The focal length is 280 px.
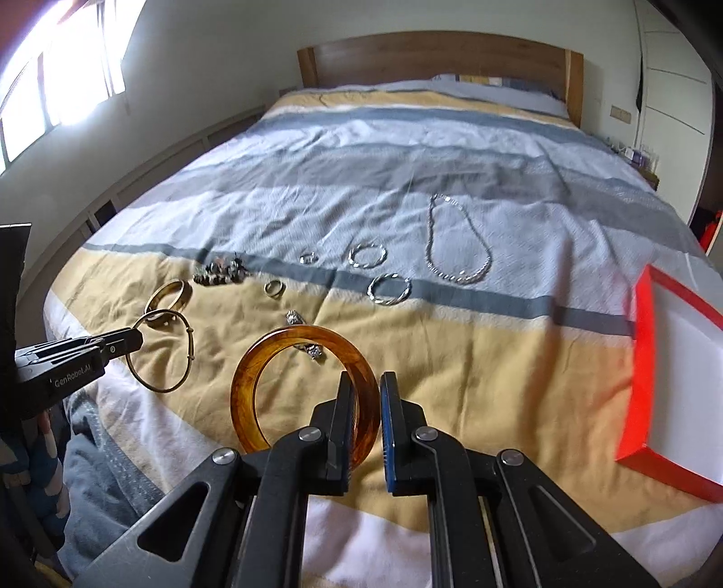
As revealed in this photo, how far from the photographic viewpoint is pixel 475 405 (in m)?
0.173

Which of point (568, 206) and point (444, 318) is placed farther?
point (568, 206)

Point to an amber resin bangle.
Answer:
[288,348]

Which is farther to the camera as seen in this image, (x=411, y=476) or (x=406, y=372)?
(x=406, y=372)

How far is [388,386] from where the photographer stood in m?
0.106

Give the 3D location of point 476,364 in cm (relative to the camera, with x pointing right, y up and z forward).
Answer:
(8.1, -4.2, 19.4)

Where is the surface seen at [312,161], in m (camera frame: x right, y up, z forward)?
(-0.119, 0.313, 0.529)

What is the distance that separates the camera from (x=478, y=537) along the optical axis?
39 mm

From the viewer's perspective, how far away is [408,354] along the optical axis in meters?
0.209

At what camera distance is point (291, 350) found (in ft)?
0.746

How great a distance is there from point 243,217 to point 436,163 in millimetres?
346

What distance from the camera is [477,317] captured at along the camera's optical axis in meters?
0.221

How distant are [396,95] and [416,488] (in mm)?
1514

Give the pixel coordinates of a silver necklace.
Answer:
(456, 239)

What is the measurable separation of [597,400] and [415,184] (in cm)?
37.3

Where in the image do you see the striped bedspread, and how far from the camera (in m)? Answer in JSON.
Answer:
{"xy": [474, 344], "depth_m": 0.206}

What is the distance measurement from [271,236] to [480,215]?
267 millimetres

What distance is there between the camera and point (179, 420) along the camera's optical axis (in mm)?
180

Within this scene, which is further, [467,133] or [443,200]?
[467,133]

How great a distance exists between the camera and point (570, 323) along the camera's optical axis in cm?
20.0

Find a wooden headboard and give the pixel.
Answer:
(429, 59)
